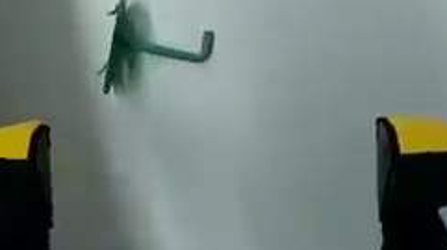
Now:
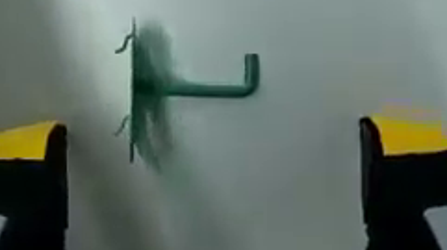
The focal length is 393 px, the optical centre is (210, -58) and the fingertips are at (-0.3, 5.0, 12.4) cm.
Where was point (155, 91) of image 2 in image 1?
[132, 47]
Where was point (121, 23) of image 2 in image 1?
out of view
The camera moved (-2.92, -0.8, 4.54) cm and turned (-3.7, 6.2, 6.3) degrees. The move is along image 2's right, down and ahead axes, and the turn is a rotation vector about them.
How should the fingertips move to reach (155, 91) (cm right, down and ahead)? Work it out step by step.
In image 1: (132, 47)
Lens distortion: large, but it has little effect on this depth
Without the rotation = (132, 47) rotated by (3.7, -6.2, -6.3) degrees = (99, 33)
Disparity in y = 33 − 91 = -58 px
Pixels from centre = 33 − (-58) = 91 px
Depth = (focal length × move down − pixels from centre × move ahead) ÷ disparity = (393 × (-0.8) − 91 × 4.54) ÷ (-58) = (-314.4 − 413.14) ÷ (-58) = -727.54 ÷ (-58) = 12.5 cm
Right of the camera ≈ -1.8 cm
Down from the camera ≈ 5.0 cm
From the fingertips = (right, down, depth) − fingertips = (-1.8, 5.0, 12.5) − (-0.3, 5.0, 12.4) = (-1.5, 0.0, 0.1) cm
Between the fingers? yes
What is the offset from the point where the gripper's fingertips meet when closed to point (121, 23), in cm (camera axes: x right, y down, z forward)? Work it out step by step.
In image 1: out of view, so can't triangulate
Depth ≈ 13.2 cm
Right of the camera = (x − centre x) × depth ÷ focal length = (121 − 210) × 13.2 ÷ 393 = -3.0 cm
Down from the camera = (y − centre y) × depth ÷ focal length = (23 − (-58)) × 13.2 ÷ 393 = 2.7 cm
From the fingertips = (right, down, depth) − fingertips = (-3.0, 2.7, 13.2) − (-0.3, 5.0, 12.4) = (-2.7, -2.3, 0.8) cm
Between the fingers? no
